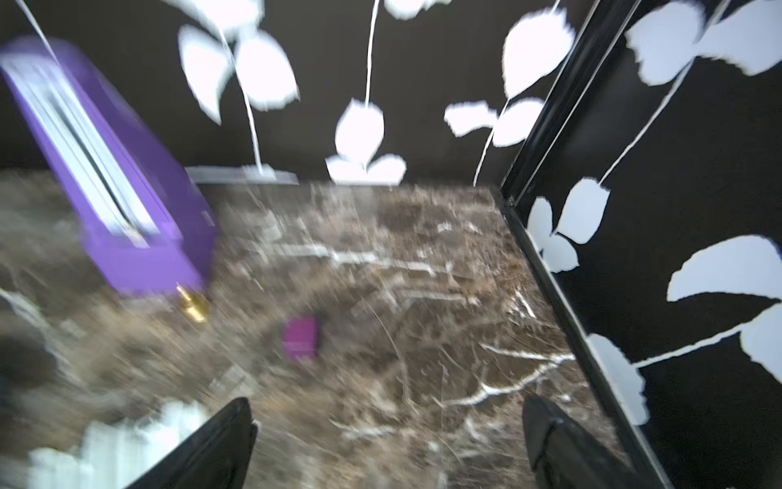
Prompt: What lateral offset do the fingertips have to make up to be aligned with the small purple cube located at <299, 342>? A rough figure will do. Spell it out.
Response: nine centimetres left

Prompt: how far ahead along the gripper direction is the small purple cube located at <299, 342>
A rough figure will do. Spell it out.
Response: fourteen centimetres

